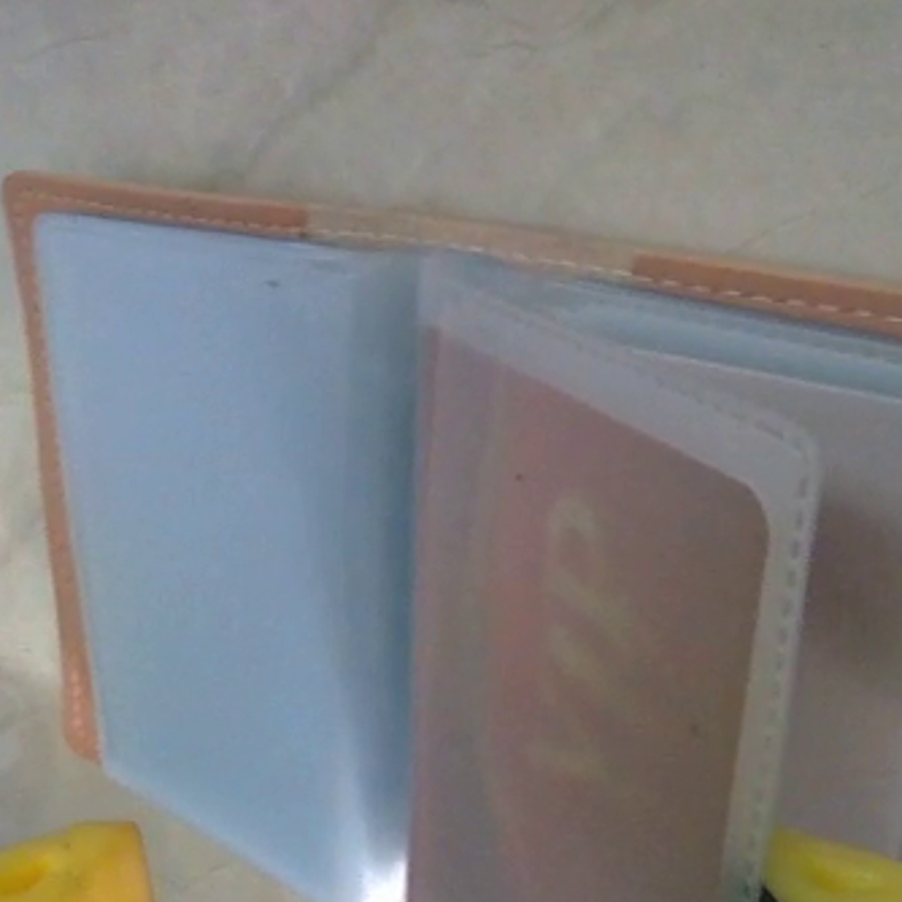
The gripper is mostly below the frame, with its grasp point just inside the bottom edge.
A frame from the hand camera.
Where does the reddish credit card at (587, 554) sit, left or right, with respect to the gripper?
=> right
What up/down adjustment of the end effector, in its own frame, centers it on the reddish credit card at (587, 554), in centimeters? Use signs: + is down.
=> -2.7
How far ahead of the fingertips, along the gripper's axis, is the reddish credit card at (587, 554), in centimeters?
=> 1.0
